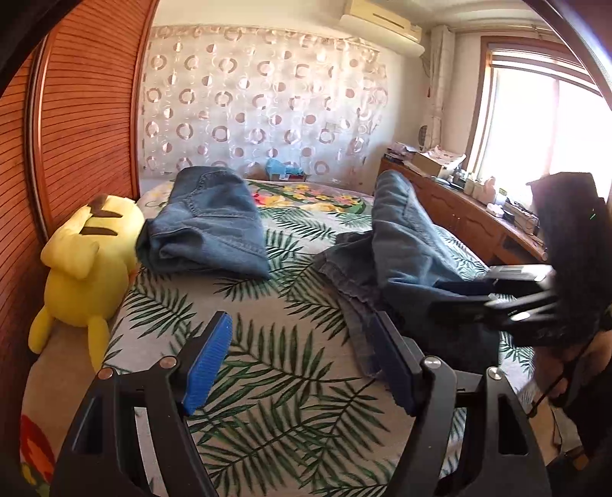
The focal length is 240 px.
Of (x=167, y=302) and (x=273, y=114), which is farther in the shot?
(x=273, y=114)

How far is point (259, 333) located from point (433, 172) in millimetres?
1895

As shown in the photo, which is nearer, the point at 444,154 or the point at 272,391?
the point at 272,391

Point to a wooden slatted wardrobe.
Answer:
(84, 126)

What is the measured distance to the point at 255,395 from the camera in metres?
0.168

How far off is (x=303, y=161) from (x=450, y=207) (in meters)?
1.273

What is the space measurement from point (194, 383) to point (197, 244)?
0.182 m

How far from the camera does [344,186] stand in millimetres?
2172

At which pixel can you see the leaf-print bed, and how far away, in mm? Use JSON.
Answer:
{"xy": [268, 367], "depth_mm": 193}

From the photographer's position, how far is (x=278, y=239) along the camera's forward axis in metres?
0.374

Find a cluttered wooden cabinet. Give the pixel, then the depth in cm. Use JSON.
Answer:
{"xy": [459, 214], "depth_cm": 132.2}

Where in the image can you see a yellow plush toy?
(88, 260)

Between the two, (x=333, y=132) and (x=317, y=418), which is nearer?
(x=317, y=418)

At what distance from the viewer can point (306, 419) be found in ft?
0.516

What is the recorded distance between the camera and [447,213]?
1421mm

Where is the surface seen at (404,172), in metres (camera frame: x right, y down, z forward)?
(0.885, -0.730, 1.827)

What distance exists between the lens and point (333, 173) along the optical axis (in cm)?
208.2

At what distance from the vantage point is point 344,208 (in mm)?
1221

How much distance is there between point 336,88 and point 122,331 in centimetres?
218.7

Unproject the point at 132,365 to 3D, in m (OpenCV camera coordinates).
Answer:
(-0.152, 0.097, 0.155)

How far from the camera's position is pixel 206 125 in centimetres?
162.0
